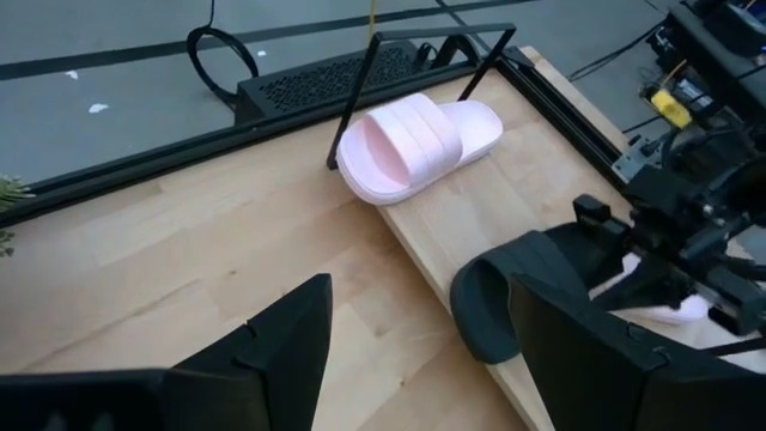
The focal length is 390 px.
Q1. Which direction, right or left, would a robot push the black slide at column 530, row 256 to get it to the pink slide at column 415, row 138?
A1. left

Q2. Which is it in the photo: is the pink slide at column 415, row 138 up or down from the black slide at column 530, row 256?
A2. up

